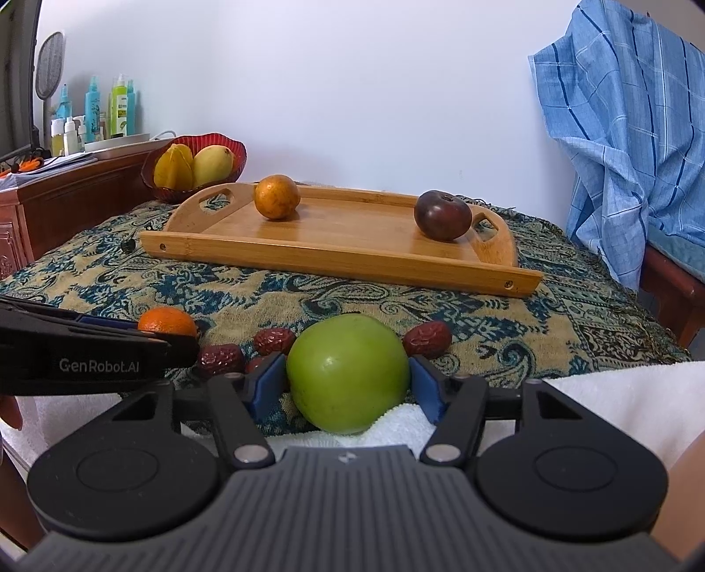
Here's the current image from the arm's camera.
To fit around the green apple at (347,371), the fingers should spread 48 millimeters.
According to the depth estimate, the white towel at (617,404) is 123 millimeters from the camera.
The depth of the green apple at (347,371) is 113 millimeters.
